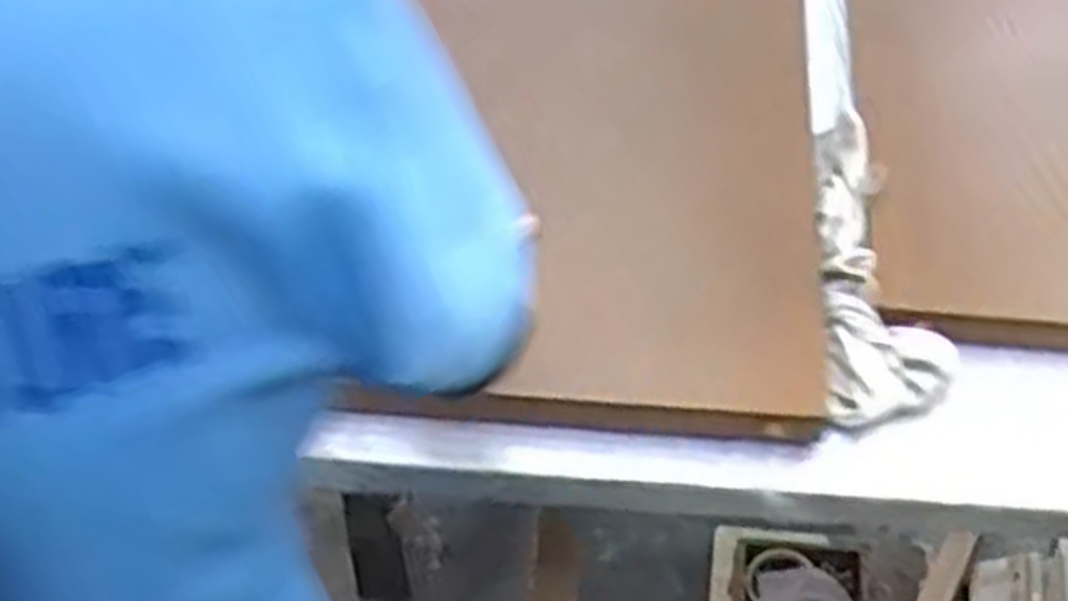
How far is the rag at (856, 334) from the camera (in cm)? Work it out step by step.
Edges: (850, 109), (867, 429)
Physical size ≈ 22.8 cm
Apparent size = √((867 − 850)² + (429 − 109)²) = 320 px
Focal length ≈ 1230 px
Depth = focal length × physical size / apparent size = 1230 × 22.8 / 320 = 87.6 cm
